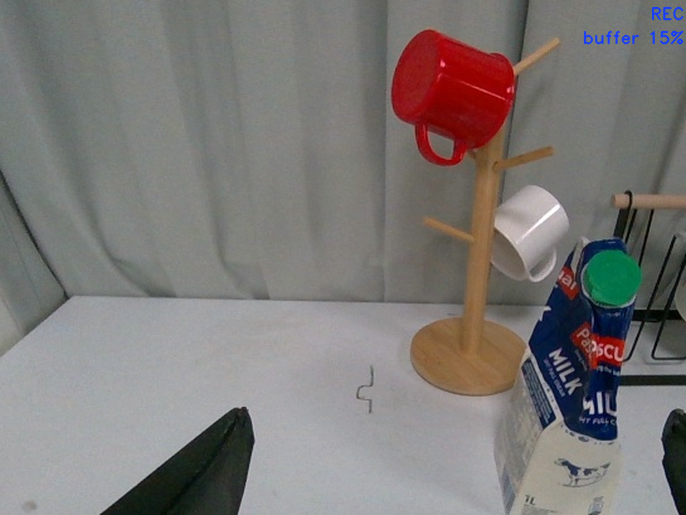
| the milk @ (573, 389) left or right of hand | right |
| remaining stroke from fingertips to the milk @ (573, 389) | 170 millimeters |
